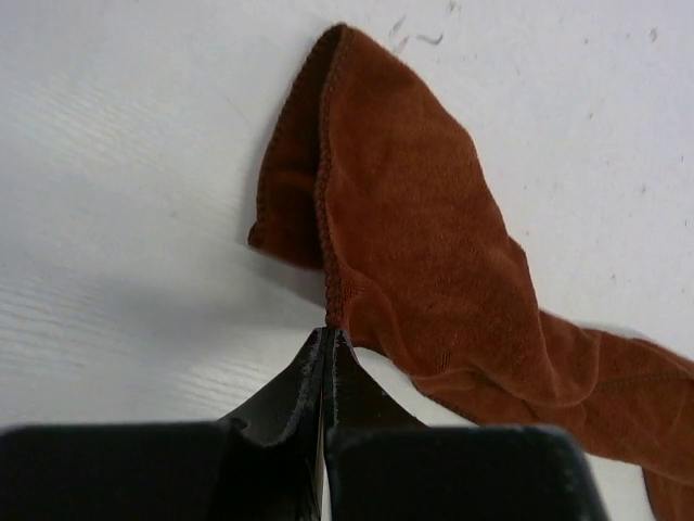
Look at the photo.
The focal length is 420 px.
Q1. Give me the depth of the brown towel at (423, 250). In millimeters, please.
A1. 212 mm.

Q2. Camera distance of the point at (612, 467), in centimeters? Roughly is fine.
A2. 32 cm.

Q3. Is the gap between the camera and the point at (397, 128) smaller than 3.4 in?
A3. No.

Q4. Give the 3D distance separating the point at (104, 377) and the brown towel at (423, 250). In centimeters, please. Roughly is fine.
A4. 15 cm.

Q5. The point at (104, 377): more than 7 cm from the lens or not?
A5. Yes.

